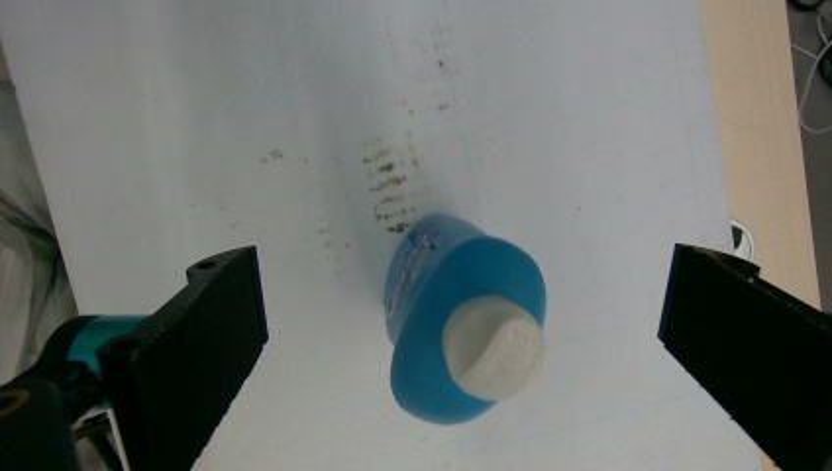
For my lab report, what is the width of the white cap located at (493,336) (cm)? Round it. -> 3 cm
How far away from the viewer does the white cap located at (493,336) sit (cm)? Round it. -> 13 cm
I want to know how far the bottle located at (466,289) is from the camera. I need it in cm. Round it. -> 15 cm
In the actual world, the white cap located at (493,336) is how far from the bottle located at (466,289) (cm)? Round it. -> 3 cm
